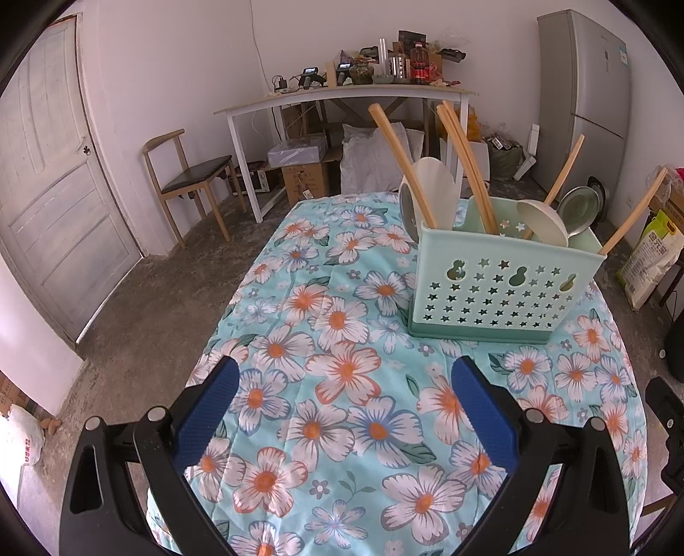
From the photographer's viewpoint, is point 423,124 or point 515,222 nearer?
point 515,222

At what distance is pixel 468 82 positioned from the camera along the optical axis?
4.462ft

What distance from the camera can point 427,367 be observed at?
23.2 cm

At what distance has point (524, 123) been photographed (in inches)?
54.61

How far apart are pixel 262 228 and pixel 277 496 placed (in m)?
1.38

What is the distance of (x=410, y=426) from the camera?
0.637 ft

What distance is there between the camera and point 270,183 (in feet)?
5.66

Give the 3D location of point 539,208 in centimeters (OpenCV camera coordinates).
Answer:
(14.3, -5.7, 14.5)

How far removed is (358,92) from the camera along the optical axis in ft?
2.71

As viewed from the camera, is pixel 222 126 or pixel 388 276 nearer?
pixel 388 276

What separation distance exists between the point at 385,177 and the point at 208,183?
98.7 cm

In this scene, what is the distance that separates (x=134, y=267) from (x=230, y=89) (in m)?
1.49

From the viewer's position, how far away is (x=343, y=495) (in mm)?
157

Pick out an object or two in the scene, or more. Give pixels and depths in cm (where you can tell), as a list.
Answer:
- mint-green utensil holder [496, 291]: 19.9 cm
- wooden chair [188, 184]: 108.4 cm
- white cluttered bench [342, 92]: 84.1 cm
- door [51, 197]
- floral tablecloth [342, 385]: 22.7 cm

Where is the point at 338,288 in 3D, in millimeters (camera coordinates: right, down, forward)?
(-3, 0, 301)

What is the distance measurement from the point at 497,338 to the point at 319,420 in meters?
0.20

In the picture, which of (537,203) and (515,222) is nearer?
(537,203)

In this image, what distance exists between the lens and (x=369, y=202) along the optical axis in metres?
0.43
